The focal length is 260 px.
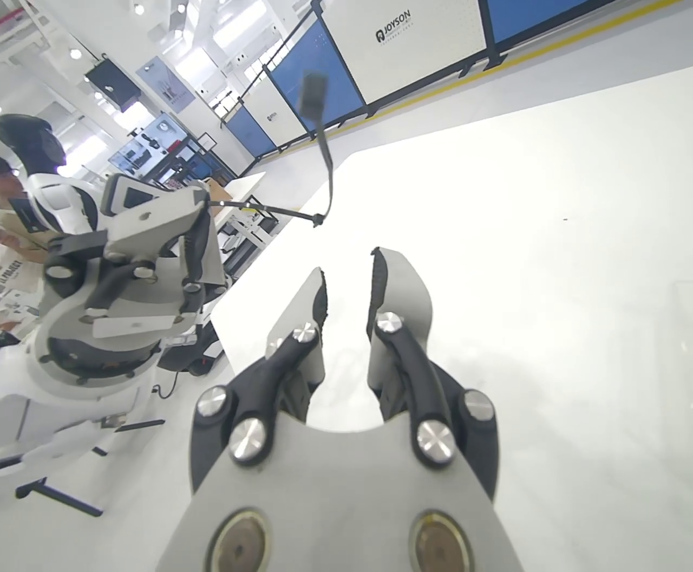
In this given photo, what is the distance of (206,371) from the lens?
1615mm

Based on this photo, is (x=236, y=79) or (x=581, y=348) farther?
(x=236, y=79)

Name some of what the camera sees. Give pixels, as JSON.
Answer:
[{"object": "strap", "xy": [260, 209]}]

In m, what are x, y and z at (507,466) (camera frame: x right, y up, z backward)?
(0.100, -0.124, -0.157)

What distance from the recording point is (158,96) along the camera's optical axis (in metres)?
3.878

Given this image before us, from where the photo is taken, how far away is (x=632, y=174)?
0.226 metres

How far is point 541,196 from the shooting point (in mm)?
267

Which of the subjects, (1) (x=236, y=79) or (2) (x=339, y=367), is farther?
(1) (x=236, y=79)

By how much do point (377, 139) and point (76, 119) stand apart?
4795 millimetres

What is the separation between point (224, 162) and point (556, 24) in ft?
15.363

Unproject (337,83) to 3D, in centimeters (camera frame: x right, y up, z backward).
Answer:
(-14.7, 210.0, -267.9)

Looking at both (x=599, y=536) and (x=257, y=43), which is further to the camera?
(x=257, y=43)

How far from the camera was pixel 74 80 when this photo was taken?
11.447 feet

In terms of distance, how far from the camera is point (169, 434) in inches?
58.74

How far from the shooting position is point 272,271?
51.7 cm

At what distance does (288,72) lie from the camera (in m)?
2.909

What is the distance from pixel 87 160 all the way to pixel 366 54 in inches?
180.29

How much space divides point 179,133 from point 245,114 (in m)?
1.151
